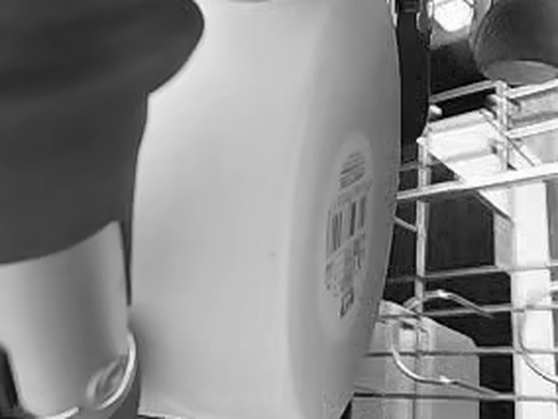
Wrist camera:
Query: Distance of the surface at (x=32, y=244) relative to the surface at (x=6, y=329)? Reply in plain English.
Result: The distance separating the surface at (x=6, y=329) and the surface at (x=32, y=244) is roughly 0.012 metres.
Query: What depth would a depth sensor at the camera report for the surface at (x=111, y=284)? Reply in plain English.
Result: The z-distance from the camera to the surface at (x=111, y=284) is 0.074 metres.
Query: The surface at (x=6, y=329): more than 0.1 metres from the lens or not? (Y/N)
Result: N
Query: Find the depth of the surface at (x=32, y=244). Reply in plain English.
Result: The estimated depth of the surface at (x=32, y=244) from the camera is 0.063 metres.
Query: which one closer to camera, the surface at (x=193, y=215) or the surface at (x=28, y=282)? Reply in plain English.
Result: In this photo, of the surface at (x=193, y=215) and the surface at (x=28, y=282), the one closer to the camera is the surface at (x=28, y=282).
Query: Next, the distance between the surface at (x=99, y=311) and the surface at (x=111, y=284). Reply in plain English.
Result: In the real scene, the surface at (x=99, y=311) and the surface at (x=111, y=284) are separated by 0.003 metres, point to point.
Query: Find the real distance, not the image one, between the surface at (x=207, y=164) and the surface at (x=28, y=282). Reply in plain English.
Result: Between the surface at (x=207, y=164) and the surface at (x=28, y=282), the distance is 0.031 metres.
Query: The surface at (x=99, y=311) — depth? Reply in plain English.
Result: The surface at (x=99, y=311) lies at roughly 0.074 metres from the camera.
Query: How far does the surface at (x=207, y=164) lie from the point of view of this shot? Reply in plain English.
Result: The surface at (x=207, y=164) has a depth from the camera of 0.089 metres.
